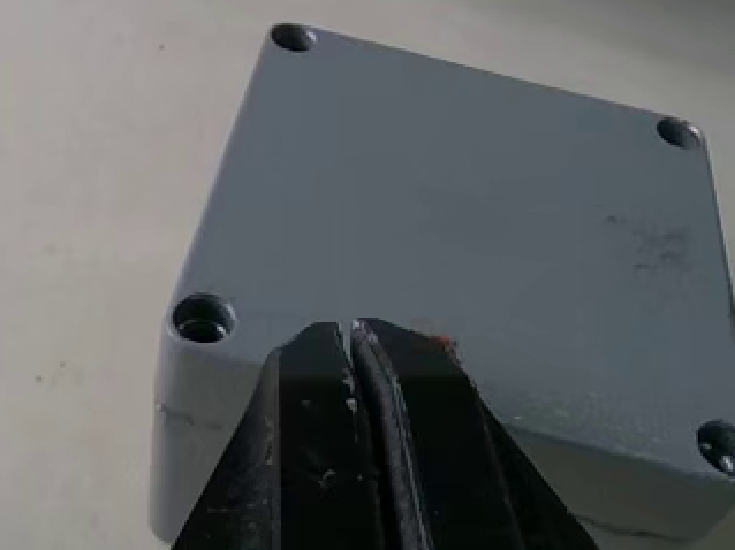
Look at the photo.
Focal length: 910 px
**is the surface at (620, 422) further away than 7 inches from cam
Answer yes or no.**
No.

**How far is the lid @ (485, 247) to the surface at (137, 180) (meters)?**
0.099 meters.

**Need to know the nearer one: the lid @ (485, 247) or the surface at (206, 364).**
The surface at (206, 364).

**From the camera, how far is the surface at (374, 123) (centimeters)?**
14.0 centimeters.

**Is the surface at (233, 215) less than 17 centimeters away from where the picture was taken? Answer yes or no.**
Yes.

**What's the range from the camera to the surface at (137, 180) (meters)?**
0.198 meters.

